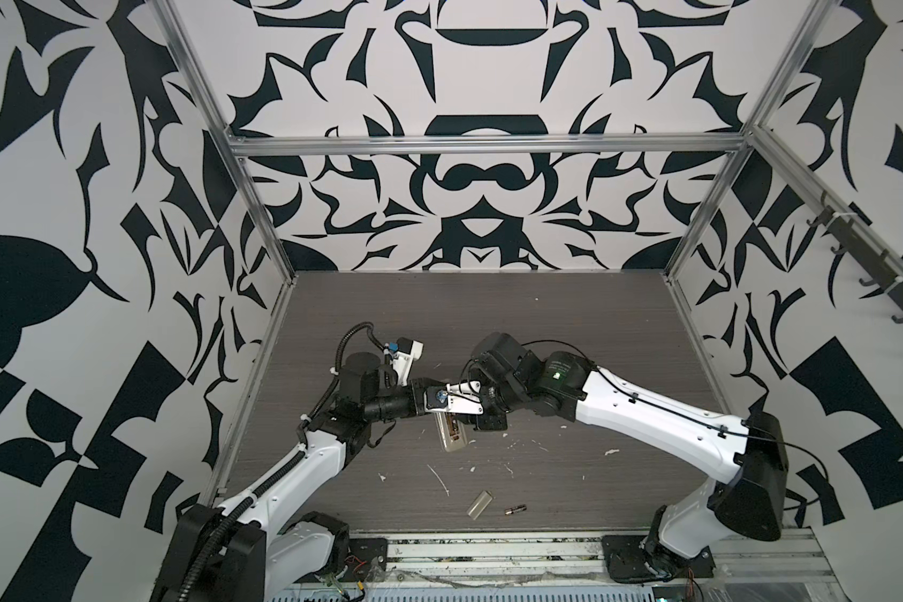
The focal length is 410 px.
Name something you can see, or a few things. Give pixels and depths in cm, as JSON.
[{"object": "aluminium base rail", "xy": [446, 558], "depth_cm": 76.5}, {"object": "white slotted cable duct", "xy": [316, 598], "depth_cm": 73.8}]
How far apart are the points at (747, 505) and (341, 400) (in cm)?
55.0
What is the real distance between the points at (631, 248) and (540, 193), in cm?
35.1
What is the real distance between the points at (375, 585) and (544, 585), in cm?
30.3
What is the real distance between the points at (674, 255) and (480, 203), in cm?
61.8
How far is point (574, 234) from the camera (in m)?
1.171
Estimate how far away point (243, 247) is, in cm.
104.7
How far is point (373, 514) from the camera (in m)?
0.811
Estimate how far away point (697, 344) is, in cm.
111.9
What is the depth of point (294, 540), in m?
0.576
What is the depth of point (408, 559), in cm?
76.7
